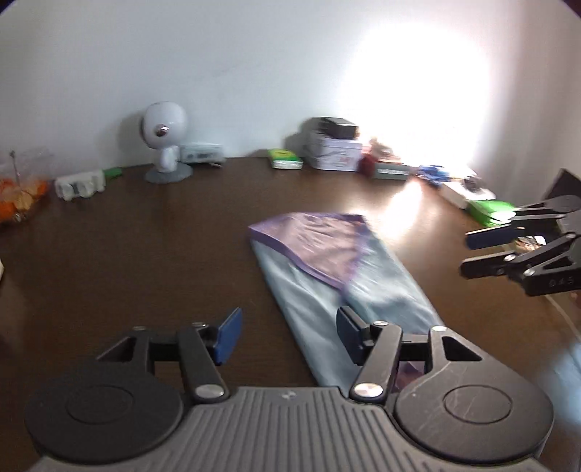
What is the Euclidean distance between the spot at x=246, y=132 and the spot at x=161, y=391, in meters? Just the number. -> 0.522
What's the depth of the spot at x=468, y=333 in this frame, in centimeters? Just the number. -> 23.6
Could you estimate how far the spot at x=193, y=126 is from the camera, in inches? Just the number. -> 18.2
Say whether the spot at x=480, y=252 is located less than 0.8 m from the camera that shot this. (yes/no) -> yes
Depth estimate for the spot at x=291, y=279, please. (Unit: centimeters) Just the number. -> 27.3
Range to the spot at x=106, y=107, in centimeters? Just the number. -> 37.4
